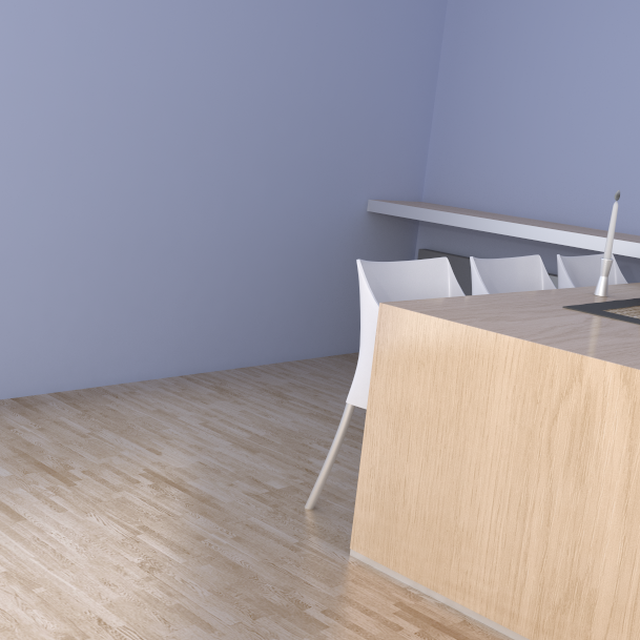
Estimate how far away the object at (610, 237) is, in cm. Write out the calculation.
Edge pixels: (619, 192), (597, 296)
Real span ~ 34.6 cm
Span in pixels = sqrt((619 - 597)**2 + (296 - 192)**2) = 106 px
Focal length ~ 930 px
Depth = focal length * real span / span in pixels = 930 * 34.6 / 106 = 303.6 cm
